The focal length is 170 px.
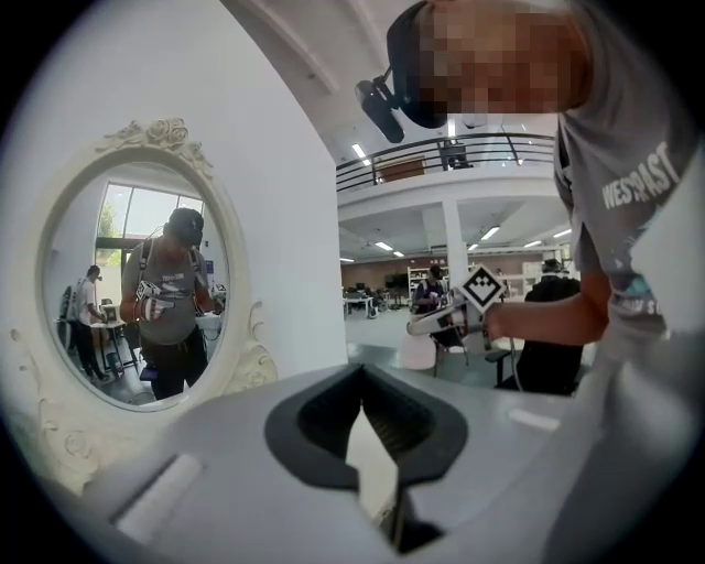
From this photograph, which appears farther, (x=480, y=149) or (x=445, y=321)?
(x=480, y=149)

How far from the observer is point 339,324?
39.86 inches

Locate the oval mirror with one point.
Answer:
[144,299]

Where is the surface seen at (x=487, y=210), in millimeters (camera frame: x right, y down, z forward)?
(2650, -1490, 2683)

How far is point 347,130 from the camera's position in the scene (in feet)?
11.930

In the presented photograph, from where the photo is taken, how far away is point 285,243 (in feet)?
1.989

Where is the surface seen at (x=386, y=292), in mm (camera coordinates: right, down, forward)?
(1046, 274, 5707)

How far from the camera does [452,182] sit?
7.166 feet

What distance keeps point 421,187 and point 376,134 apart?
3075mm

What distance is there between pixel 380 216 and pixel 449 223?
1.290 metres

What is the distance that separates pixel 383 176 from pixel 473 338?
3295 millimetres

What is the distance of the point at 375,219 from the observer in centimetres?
328.0

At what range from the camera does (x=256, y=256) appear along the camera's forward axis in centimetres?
47.9

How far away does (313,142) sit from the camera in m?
0.784

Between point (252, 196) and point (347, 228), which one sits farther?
point (347, 228)

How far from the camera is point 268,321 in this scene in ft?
1.667

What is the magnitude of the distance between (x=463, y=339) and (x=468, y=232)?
16.617ft

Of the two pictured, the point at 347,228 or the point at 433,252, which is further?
the point at 433,252
